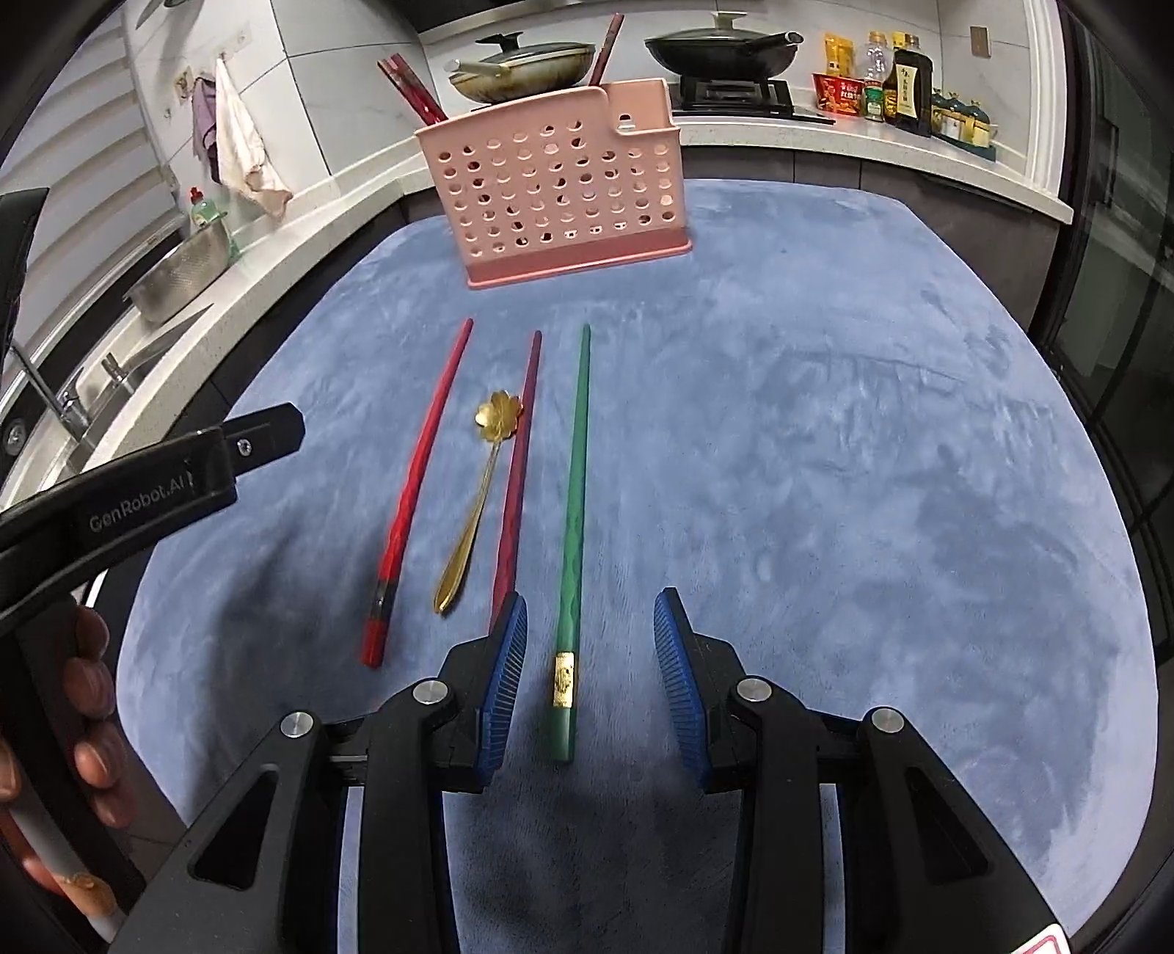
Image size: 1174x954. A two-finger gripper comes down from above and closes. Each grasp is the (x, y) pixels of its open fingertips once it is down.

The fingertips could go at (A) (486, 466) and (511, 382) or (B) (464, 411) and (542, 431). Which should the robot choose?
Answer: B

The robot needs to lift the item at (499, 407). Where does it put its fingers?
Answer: [[460, 439], [542, 401]]

